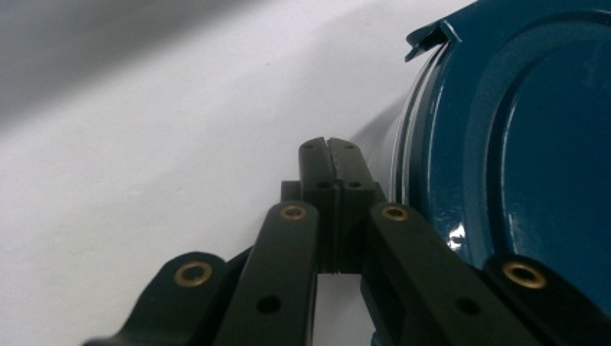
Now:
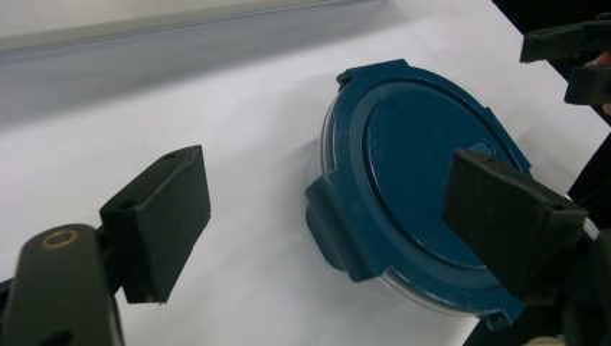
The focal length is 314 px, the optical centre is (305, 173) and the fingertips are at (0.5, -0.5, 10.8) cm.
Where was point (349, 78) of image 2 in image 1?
[440, 37]
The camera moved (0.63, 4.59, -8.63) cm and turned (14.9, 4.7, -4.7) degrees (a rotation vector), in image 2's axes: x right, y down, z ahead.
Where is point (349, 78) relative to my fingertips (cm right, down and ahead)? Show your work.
Same point in image 1: (440, 37)
Lens distortion: small
Corrected for the turn = (440, 37) rotated by (-14.9, -4.7, 4.7) degrees = (409, 138)
Disparity in x = 409 - 349 = 60 px
Pixels from centre = 409 - 305 = 104 px
Depth = (focal length * move right - pixels from centre * move ahead) / disparity = (314 * 0.63 - 104 * (-8.63)) / 60 = (197.82 - (-897.52)) / 60 = 1095.34 / 60 = 18.3 cm
Right of the camera = (x - centre x) * depth / focal length = (349 - 305) * 18.3 / 314 = 2.6 cm
Down from the camera = (y - centre y) * depth / focal length = (78 - 173) * 18.3 / 314 = -5.5 cm
Offset = (right, down, depth) - fingertips = (2.6, -5.5, 18.3) - (0.5, -0.5, 10.8) = (2.1, -5.0, 7.5) cm
If I closed now, would that point be between the fingertips? no
